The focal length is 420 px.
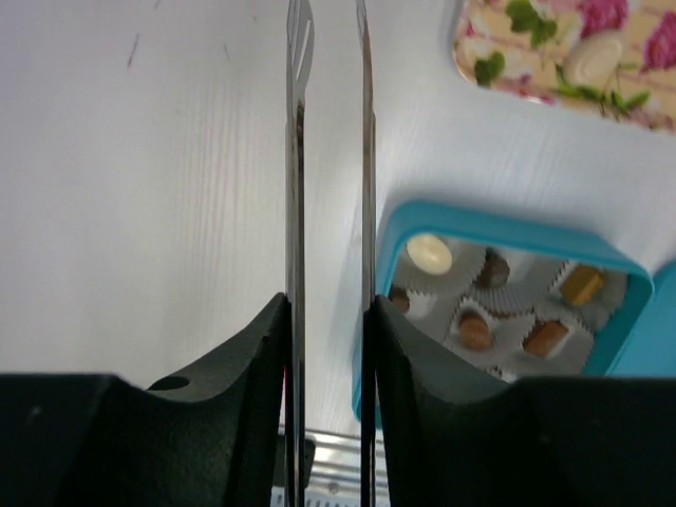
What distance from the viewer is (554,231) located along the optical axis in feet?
1.016

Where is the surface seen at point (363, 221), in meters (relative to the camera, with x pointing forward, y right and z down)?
(0.323, 0.019, -0.027)

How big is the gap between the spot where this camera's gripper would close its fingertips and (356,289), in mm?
207

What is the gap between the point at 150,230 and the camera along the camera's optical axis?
1.115 ft

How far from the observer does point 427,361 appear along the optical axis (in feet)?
0.287

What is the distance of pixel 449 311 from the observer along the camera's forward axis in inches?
13.33

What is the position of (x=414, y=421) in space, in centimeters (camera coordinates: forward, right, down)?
(6.8, 1.2, 2.7)

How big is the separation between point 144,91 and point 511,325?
33.5 centimetres

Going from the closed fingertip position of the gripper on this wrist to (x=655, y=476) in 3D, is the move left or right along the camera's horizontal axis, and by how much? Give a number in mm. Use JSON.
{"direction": "right", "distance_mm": 26}

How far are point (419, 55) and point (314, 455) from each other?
0.393 m

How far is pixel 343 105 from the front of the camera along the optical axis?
0.960 ft

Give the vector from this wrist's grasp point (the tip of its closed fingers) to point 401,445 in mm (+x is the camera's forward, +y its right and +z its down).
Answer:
(-70, 15, 18)

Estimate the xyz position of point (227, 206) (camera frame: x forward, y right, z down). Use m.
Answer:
(0.328, -0.088, -0.039)

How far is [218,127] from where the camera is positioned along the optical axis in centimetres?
30.2

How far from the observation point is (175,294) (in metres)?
0.365

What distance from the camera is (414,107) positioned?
291mm

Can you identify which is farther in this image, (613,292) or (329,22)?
(613,292)

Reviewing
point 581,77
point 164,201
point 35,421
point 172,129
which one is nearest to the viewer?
point 35,421

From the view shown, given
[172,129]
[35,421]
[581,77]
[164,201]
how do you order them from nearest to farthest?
[35,421]
[581,77]
[172,129]
[164,201]

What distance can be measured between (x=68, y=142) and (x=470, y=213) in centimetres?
31.0

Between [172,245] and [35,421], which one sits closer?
[35,421]

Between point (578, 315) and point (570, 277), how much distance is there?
0.031 metres

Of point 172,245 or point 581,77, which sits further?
point 172,245

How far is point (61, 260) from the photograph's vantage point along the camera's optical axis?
355 mm

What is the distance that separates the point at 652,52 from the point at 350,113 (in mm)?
200

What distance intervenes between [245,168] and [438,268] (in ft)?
0.548

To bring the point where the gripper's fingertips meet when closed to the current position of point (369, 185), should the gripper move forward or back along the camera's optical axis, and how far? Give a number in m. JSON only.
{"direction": "forward", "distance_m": 0.164}
